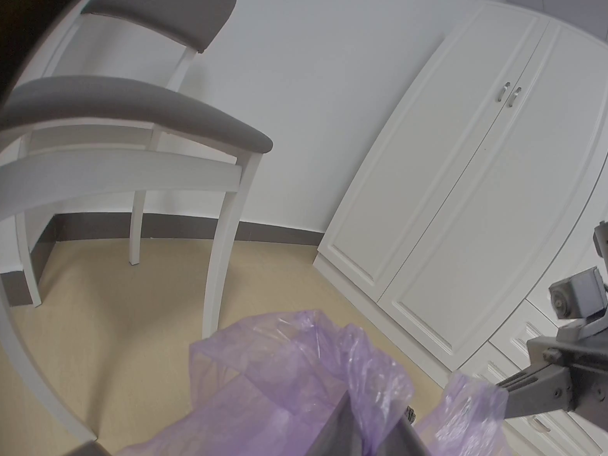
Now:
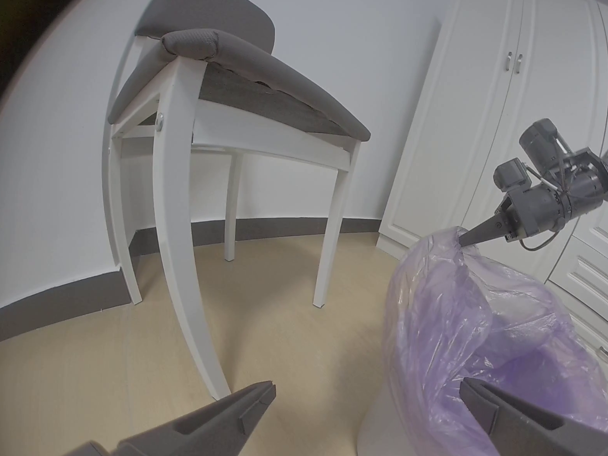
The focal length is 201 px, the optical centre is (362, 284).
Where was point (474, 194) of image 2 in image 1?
[425, 230]
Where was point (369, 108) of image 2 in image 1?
[337, 111]
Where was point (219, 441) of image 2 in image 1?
on the gripper
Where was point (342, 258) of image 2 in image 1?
[264, 275]
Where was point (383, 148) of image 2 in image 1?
[345, 159]
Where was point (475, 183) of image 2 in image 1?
[428, 219]
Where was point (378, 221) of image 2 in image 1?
[320, 236]
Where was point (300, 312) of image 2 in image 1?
[183, 346]
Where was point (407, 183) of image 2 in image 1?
[356, 203]
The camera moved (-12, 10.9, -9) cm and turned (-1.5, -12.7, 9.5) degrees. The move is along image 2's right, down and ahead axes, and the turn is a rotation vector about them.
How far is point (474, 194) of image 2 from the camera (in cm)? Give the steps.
Same point in image 1: (425, 230)
Lens distortion: too large to triangulate
Estimated depth ≈ 69.2 cm
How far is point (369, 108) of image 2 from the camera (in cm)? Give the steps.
Same point in image 1: (337, 111)
Lens distortion: too large to triangulate
Estimated depth ≈ 81.8 cm
